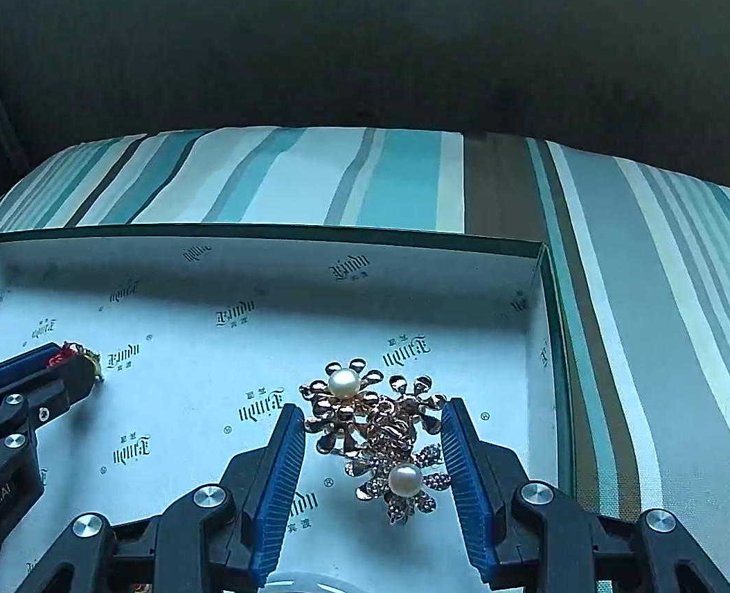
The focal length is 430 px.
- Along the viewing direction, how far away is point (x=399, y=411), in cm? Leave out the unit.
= 12.7
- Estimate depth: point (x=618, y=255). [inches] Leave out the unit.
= 8.3
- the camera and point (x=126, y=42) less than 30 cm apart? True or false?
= false
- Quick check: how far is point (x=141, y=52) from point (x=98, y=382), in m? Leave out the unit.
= 0.554
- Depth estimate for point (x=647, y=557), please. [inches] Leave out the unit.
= 2.0
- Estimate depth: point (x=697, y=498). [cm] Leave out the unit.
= 11.0
